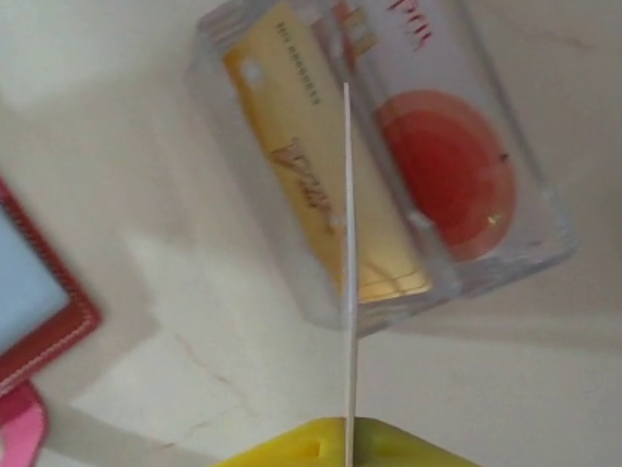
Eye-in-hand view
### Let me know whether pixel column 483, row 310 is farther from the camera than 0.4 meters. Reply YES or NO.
NO

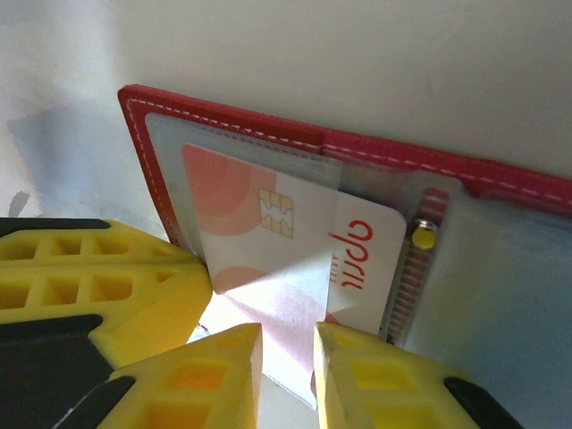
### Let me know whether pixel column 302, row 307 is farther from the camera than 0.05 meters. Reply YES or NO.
YES

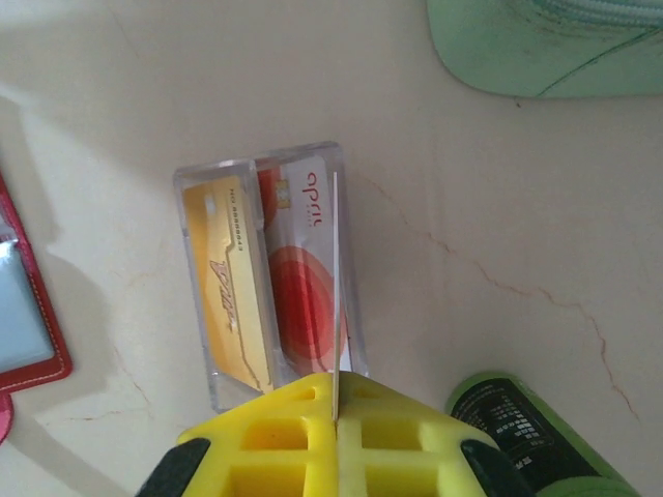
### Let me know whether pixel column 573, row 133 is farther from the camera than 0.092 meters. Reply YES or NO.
YES

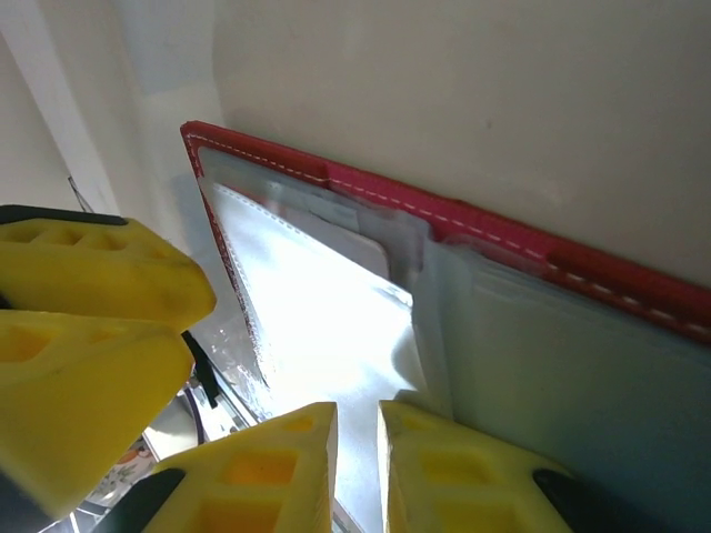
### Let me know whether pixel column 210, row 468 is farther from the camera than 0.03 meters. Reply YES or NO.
YES

